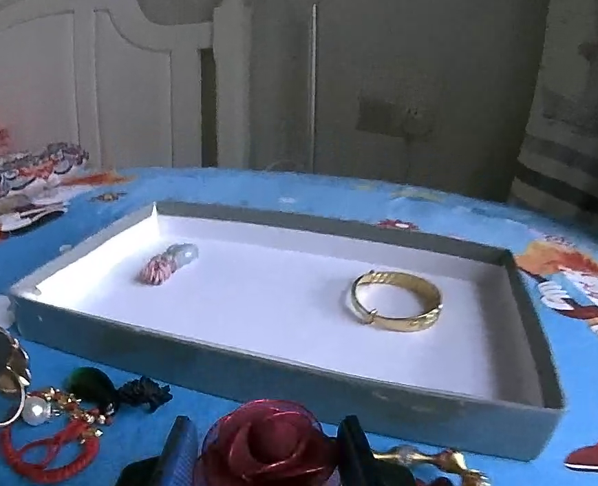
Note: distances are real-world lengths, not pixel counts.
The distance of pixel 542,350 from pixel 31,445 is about twenty-five centimetres.
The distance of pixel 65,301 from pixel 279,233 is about seventeen centimetres.
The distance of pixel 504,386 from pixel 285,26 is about ninety-six centimetres.
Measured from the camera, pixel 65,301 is twenty-five centimetres away.
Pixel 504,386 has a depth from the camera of twenty centimetres.
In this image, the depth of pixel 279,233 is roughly thirty-three centimetres.
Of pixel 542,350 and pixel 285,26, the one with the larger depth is pixel 285,26.
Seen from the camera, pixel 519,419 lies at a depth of fourteen centimetres.
